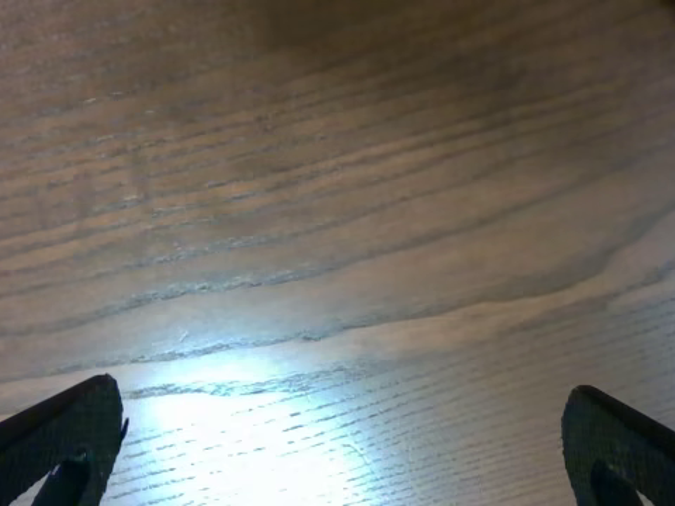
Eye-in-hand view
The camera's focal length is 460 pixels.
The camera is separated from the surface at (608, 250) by 7.3 inches.
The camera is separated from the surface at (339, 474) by 7.7 inches.
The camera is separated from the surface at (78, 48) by 6.3 inches.
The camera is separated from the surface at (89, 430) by 3.3 inches.
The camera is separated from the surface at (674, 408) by 7.9 inches.
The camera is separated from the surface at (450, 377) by 7.5 inches.
